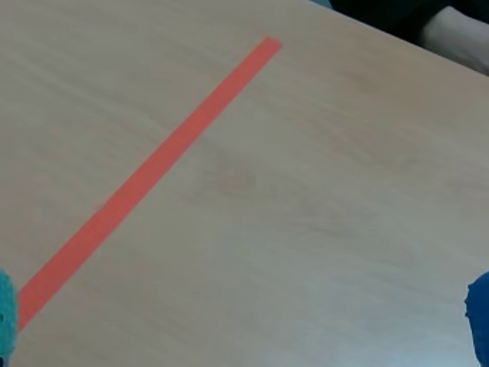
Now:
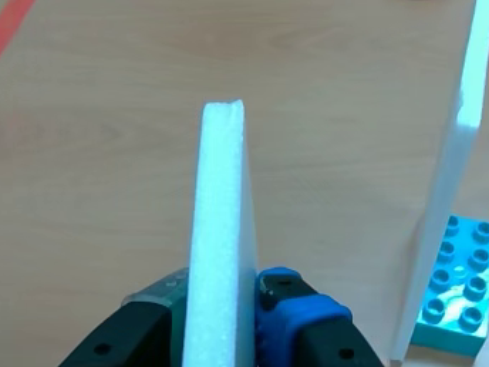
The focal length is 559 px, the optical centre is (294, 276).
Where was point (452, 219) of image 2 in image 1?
out of view
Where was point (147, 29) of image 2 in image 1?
[351, 128]
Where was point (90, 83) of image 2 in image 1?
[298, 156]
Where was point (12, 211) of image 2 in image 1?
[219, 241]
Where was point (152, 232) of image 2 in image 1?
[323, 305]
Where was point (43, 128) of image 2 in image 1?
[255, 180]
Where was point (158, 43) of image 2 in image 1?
[357, 145]
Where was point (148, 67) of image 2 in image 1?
[346, 163]
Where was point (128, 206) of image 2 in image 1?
[309, 276]
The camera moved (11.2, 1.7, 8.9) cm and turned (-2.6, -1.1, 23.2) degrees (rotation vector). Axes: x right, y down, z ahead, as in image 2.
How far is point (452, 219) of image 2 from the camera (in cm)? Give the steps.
Match in image 1: out of view, so can't triangulate
Estimated depth ≈ 27.3 cm
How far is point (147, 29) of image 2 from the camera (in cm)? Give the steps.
Match in image 1: (351, 128)
Lens distortion: small
Corrected for the turn = (351, 128) rotated by (2.6, 1.1, -23.2) degrees = (293, 88)
Parallax in x = 293 - 147 = 146 px
Pixels from centre = 293 - 294 = -1 px
Depth = (focal length · move right - pixels from centre · move ahead) / parallax = (559 · 11.2 - (-1) · 8.9) / 146 = (6260.8 - (-8.9)) / 146 = 6269.7 / 146 = 42.9 cm
